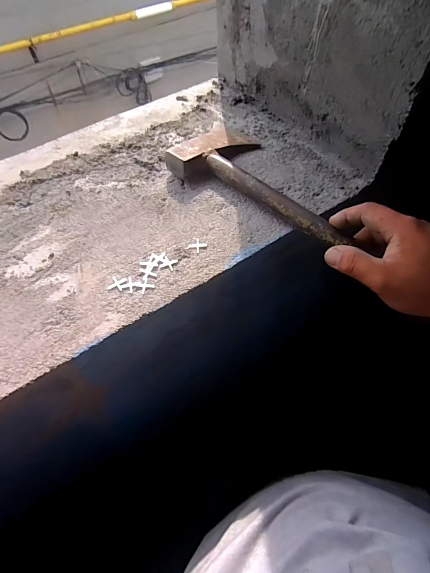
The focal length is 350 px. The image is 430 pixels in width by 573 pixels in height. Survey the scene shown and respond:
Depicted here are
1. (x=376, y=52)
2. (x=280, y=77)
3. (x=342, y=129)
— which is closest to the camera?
(x=376, y=52)

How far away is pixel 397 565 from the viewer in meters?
0.27

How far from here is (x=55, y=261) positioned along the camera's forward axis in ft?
1.41

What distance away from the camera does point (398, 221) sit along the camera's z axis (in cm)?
34.1

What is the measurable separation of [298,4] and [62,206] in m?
0.40

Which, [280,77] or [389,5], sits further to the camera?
[280,77]

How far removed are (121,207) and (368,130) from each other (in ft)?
1.10

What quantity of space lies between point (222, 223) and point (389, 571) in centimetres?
37.6

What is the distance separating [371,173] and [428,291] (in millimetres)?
225

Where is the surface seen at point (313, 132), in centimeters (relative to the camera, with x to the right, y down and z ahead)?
(14.9, -23.3, 52.7)

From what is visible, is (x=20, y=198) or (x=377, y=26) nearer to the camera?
(x=377, y=26)

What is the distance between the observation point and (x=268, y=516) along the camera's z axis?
1.284 feet

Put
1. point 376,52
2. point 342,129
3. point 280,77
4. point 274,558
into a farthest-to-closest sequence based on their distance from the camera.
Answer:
point 280,77, point 342,129, point 376,52, point 274,558

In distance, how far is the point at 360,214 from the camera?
37.0cm

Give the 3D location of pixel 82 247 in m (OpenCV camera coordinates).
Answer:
(-0.164, -0.049, 0.440)

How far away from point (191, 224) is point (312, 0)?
30.6 cm

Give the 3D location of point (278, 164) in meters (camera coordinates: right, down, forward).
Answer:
(0.093, -0.178, 0.512)

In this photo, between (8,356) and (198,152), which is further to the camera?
(198,152)

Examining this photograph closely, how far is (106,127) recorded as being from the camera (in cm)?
57.9

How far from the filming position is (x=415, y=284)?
0.32 meters

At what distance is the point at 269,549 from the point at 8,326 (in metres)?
0.36

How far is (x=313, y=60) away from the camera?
464 millimetres

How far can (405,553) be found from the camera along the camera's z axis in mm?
273
